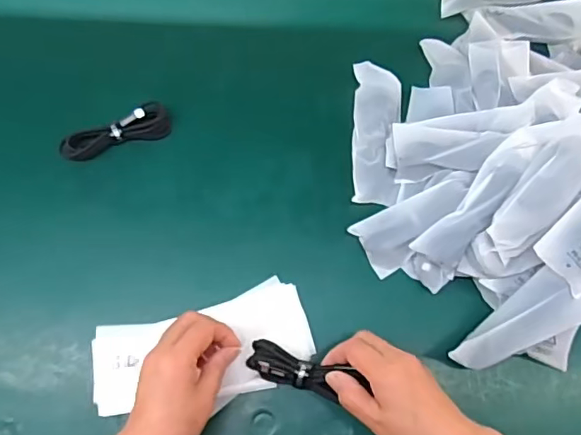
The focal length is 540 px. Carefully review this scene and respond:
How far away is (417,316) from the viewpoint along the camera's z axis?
53.2 cm

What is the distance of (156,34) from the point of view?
1.994ft

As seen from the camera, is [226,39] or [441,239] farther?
[226,39]

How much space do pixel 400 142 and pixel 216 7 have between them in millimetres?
274

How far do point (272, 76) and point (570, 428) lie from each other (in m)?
0.458

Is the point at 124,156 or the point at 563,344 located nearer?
the point at 563,344

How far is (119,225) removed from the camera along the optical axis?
21.90 inches

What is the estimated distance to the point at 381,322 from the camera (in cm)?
53.7

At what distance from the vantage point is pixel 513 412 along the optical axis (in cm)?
51.0

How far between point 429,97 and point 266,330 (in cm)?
29.9

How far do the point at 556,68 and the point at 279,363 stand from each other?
1.387 ft

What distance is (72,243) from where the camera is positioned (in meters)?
0.542

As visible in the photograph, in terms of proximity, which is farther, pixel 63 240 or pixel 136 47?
pixel 136 47

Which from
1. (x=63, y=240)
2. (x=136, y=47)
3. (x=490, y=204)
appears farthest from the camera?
(x=136, y=47)

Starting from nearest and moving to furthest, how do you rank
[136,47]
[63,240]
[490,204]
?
[490,204]
[63,240]
[136,47]

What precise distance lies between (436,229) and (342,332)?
137 millimetres

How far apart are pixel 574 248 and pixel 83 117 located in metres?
0.493

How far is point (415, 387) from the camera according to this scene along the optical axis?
1.356 feet

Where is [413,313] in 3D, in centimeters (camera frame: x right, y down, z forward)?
(12.2, 9.5, 53.4)

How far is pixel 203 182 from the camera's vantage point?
57.1cm

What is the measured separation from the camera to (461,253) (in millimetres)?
508

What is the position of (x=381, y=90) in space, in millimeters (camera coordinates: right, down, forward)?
(96, -134, 566)

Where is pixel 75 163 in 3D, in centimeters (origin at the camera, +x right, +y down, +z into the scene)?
(-22.5, -5.6, 56.1)
